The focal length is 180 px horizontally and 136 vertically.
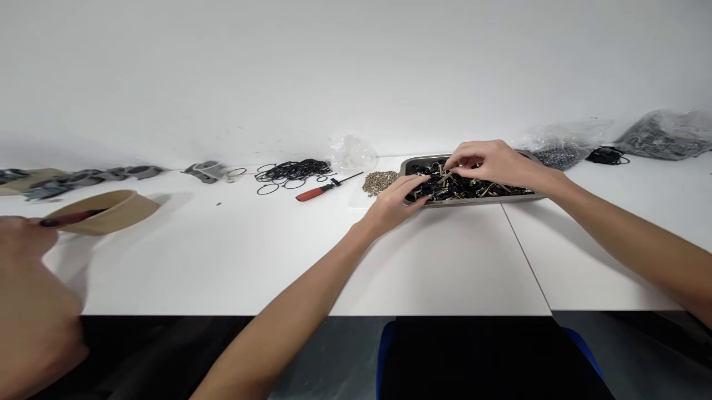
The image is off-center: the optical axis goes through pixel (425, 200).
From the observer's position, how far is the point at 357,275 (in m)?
0.270

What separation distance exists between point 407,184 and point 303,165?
0.463 meters

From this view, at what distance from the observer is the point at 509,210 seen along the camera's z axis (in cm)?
34.8

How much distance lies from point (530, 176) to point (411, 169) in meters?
0.294

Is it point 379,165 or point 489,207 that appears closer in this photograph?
point 489,207

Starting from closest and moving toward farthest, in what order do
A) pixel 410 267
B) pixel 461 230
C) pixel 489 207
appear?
pixel 410 267 → pixel 461 230 → pixel 489 207

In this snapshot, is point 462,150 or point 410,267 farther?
point 410,267

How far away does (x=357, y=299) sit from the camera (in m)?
0.244

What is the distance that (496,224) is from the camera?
0.321 metres

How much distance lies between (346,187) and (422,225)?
0.246 metres

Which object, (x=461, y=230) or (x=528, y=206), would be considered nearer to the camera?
(x=461, y=230)

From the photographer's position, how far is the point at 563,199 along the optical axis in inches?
8.37

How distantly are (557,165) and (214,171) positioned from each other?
3.253 ft

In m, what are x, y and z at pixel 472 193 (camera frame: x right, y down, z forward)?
(0.093, -0.018, 0.350)

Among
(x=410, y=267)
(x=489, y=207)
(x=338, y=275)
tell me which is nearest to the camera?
(x=338, y=275)

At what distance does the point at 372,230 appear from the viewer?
25.9 cm

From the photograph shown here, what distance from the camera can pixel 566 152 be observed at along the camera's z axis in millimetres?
397

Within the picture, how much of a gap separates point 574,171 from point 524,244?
308 mm

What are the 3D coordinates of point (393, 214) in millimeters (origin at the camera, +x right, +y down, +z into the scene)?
(-46, 27, 262)

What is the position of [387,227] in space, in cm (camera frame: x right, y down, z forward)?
(-5.8, 5.5, 27.2)

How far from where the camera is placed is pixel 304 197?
1.361 feet

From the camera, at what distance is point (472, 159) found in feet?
0.939

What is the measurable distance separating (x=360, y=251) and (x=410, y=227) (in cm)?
10.4
